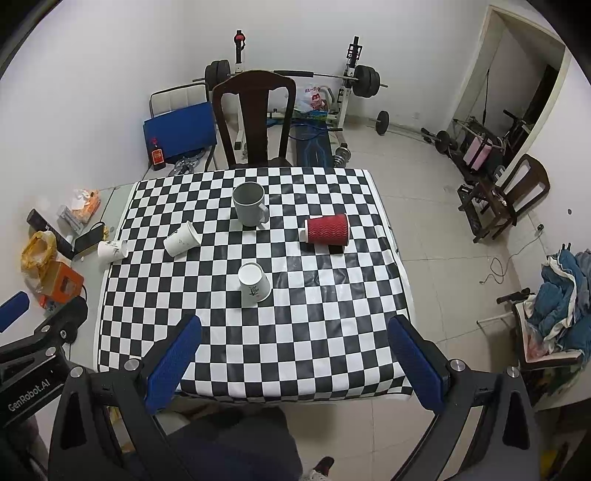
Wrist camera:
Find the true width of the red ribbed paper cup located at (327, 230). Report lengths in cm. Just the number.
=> 7.3
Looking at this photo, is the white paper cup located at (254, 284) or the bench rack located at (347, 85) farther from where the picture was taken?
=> bench rack
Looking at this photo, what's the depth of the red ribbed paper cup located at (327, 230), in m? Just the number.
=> 0.548
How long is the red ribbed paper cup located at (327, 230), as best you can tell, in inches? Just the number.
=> 4.1
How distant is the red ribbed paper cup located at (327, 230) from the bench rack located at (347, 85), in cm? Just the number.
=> 182.6
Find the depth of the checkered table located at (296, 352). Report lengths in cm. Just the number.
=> 46.3
